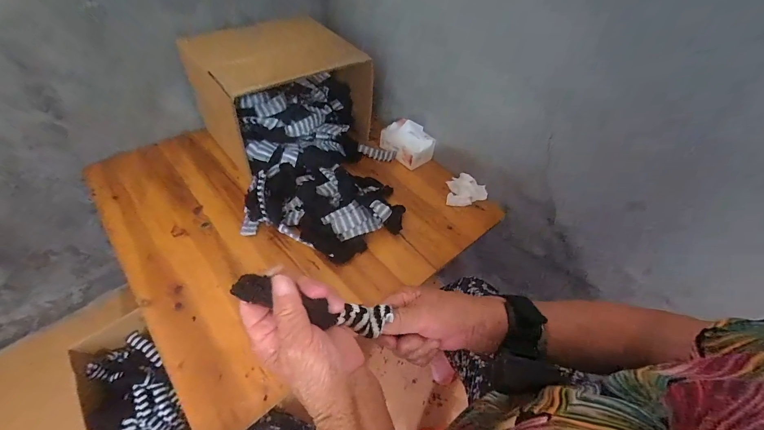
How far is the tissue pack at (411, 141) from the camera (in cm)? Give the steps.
Edge pixels: (387, 125), (430, 159)
Real size ≈ 15.3 cm
Apparent size = √((430 - 387)² + (159 - 125)²) = 55 px
Focal length ≈ 320 px
Depth = focal length × real size / apparent size = 320 × 15.3 / 55 = 89.0 cm
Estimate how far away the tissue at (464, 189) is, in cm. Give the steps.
Edge pixels: (447, 194), (487, 194)
Real size ≈ 10.3 cm
Apparent size = 487 - 447 = 40 px
Depth = focal length × real size / apparent size = 320 × 10.3 / 40 = 82.4 cm
